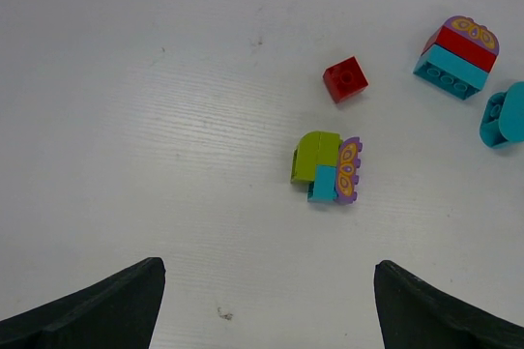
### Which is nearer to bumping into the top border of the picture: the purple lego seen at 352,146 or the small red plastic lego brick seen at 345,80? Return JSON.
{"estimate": "the small red plastic lego brick"}

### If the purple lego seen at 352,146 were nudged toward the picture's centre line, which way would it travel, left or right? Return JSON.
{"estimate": "left"}

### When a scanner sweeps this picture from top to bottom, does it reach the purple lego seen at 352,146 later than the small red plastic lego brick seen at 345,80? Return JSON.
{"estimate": "yes"}

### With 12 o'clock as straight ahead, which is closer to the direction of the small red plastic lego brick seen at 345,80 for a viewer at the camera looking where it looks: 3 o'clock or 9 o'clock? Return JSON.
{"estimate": "3 o'clock"}

